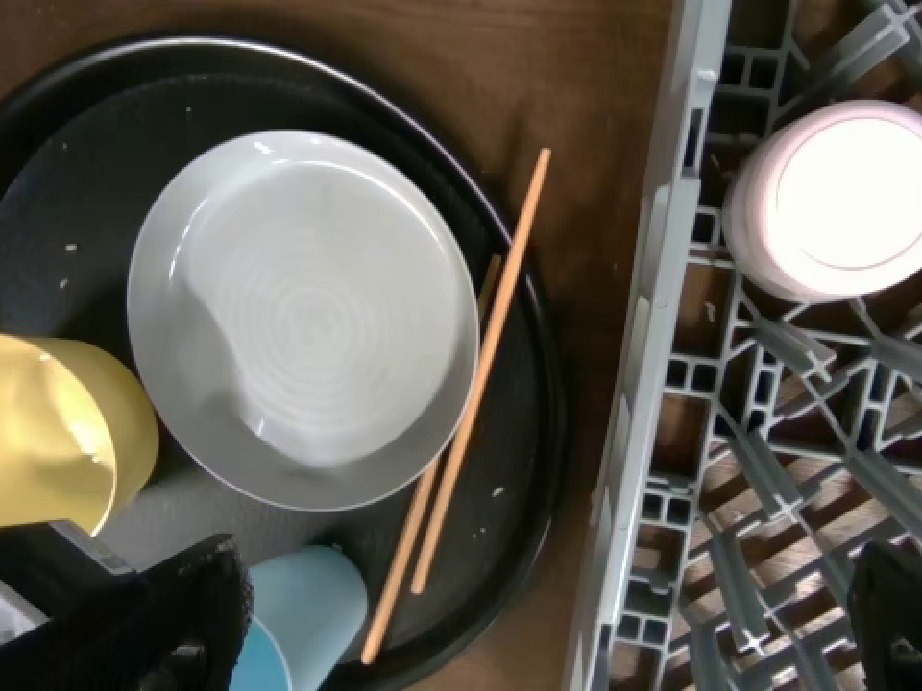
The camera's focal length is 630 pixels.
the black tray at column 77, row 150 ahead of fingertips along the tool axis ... 263 millimeters
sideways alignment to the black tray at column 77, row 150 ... 244 millimeters to the left
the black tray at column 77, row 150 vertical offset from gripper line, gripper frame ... 29 millimeters up
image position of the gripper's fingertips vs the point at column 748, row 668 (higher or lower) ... higher
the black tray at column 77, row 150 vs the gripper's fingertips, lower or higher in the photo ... higher
